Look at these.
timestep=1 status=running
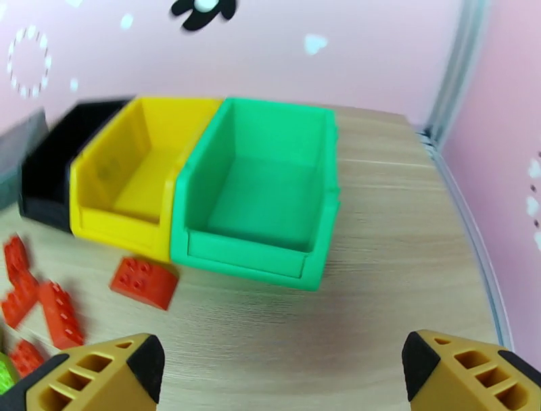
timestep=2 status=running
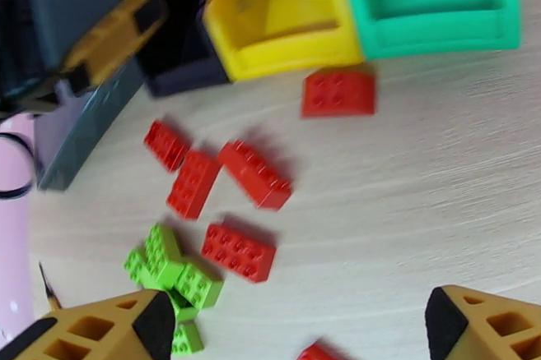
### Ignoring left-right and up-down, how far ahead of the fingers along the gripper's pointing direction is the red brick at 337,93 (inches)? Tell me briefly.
7.6 inches forward.

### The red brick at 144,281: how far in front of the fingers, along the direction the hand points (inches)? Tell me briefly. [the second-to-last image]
About 4.2 inches.

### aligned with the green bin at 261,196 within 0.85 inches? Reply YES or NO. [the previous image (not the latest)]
NO

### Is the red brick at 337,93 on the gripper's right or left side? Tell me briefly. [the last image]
Right.

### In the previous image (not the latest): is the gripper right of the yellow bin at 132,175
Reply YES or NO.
YES

